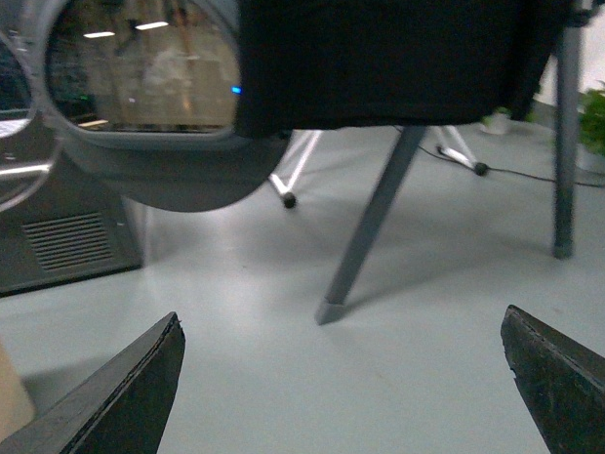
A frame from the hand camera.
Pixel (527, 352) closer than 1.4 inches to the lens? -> Nope.
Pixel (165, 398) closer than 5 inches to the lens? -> Yep.
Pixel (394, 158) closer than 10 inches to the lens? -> Nope.
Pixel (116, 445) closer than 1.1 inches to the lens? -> Nope.
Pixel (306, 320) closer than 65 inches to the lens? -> Yep.
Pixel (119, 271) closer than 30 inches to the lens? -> Nope.
